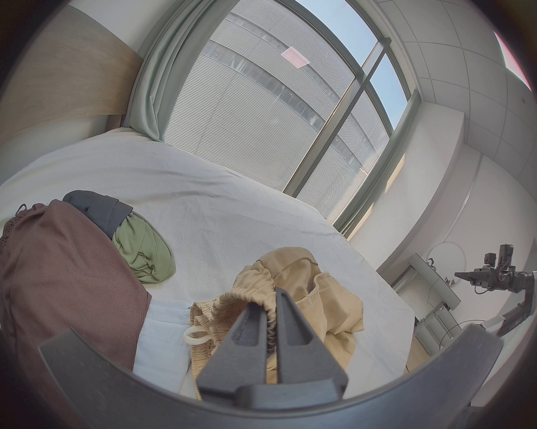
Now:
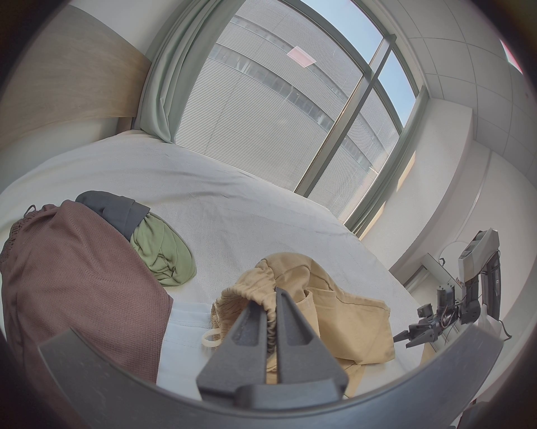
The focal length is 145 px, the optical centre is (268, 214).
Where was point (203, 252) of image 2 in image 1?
[183, 251]
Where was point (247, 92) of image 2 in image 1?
[238, 91]
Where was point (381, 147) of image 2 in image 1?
[372, 148]
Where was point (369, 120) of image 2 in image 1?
[361, 122]
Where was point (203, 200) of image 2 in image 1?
[187, 200]
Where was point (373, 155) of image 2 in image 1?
[364, 157]
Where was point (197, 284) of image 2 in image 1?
[176, 282]
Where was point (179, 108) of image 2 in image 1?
[168, 106]
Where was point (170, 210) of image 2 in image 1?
[153, 209]
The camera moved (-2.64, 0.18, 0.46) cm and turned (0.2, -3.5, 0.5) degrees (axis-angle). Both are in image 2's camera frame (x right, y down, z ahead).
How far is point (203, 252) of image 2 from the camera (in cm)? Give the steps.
In image 1: (183, 251)
Lens distortion: too large to triangulate
Estimated depth ≈ 28.6 cm
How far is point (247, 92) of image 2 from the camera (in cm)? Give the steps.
In image 1: (238, 91)
Lens distortion: too large to triangulate
Estimated depth ≈ 91.8 cm
